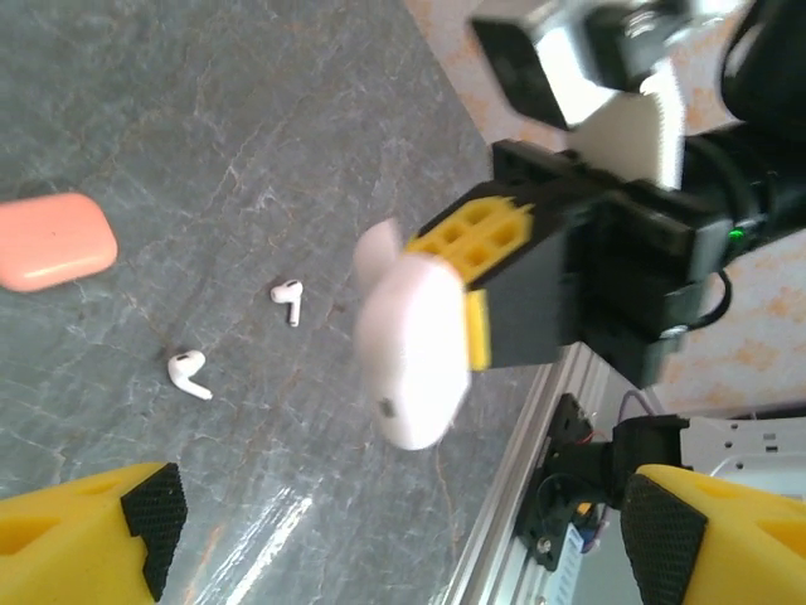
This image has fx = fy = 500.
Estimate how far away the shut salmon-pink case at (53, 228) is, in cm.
26.1
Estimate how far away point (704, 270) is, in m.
0.156
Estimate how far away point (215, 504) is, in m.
0.292
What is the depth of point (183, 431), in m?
0.290
